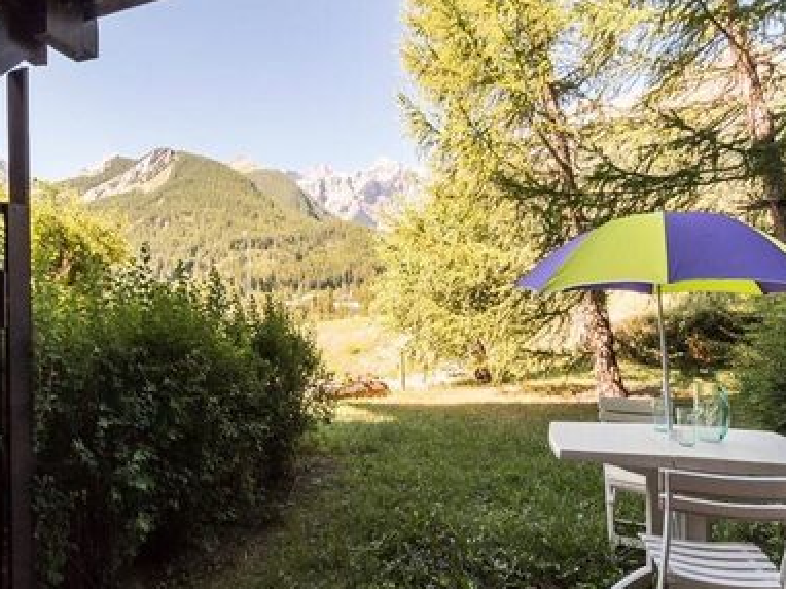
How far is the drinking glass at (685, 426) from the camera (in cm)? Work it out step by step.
Endpoints: (684, 408), (685, 446)
Actual size ≈ 19.6 cm
Size in pixels = √((685 - 684)² + (446 - 408)²) = 38 px
Focal length ≈ 640 px
Depth = focal length × actual size / size in pixels = 640 × 19.6 / 38 = 330.1 cm
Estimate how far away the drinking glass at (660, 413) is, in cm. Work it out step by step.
Endpoints: (660, 397), (662, 433)
Actual size ≈ 20.6 cm
Size in pixels = √((662 - 660)² + (433 - 397)²) = 36 px
Depth = focal length × actual size / size in pixels = 640 × 20.6 / 36 = 366.2 cm
